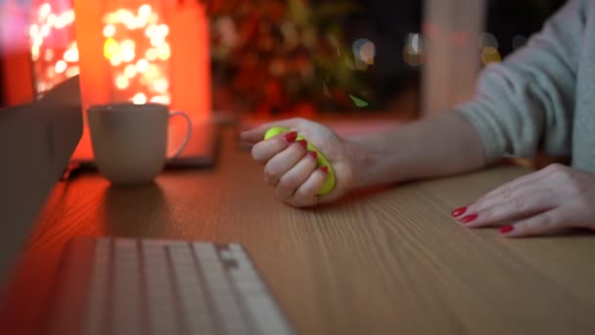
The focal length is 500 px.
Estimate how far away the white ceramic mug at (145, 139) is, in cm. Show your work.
Edge pixels: (89, 130), (192, 130)
Physical size ~ 15.2 cm
Size in pixels = 192 - 89 = 103 px
Depth = focal length * physical size / size in pixels = 500 * 15.2 / 103 = 73.8 cm
